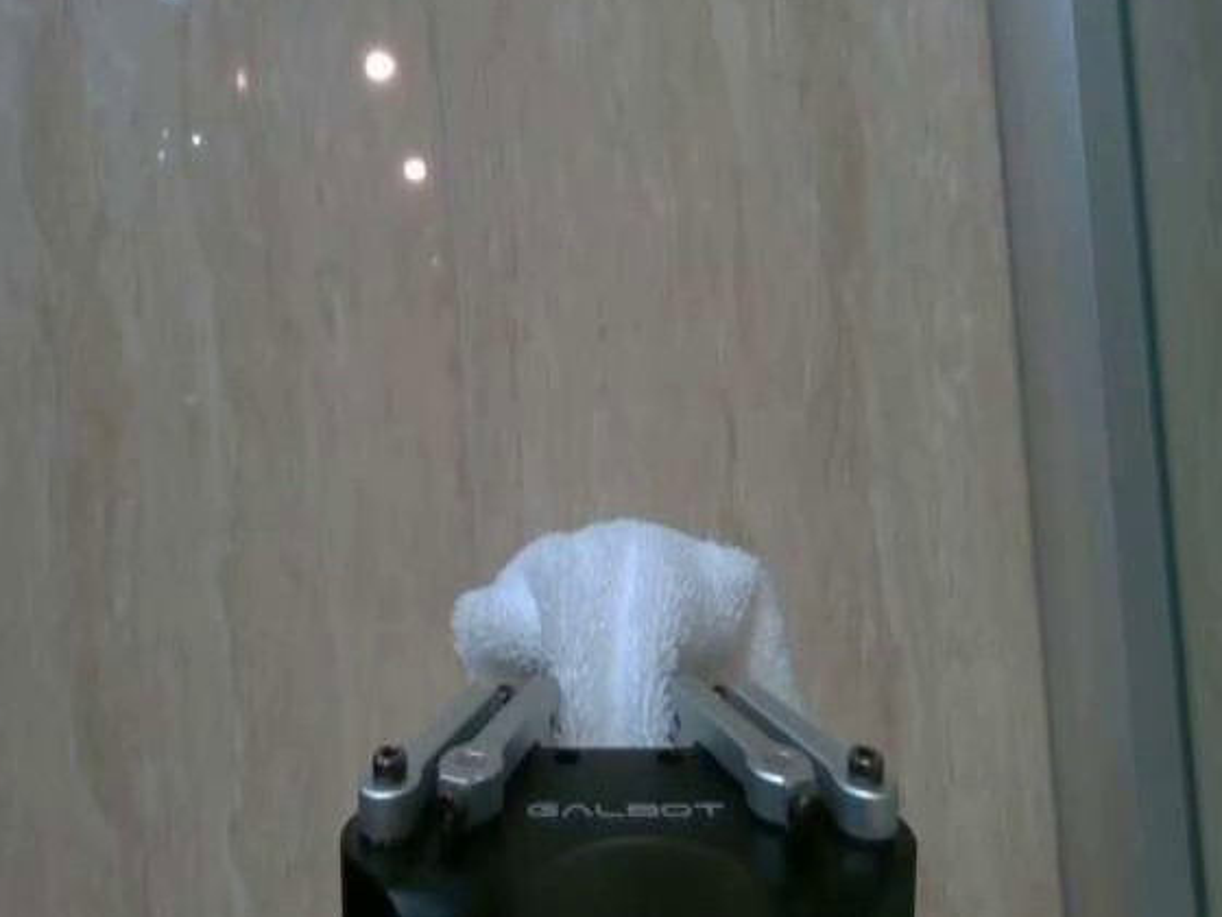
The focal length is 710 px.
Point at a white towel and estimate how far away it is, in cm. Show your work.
Position in the image: (609, 608)
Endpoints: (470, 670), (777, 600)
Apparent span = √((777 − 470)² + (670 − 600)²) = 315 px
True span ≈ 8.6 cm
Depth = focal length × true span / apparent span = 710 × 8.6 / 315 = 19.4 cm
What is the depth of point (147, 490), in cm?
27.7
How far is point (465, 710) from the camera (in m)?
0.150
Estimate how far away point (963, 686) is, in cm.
30.5
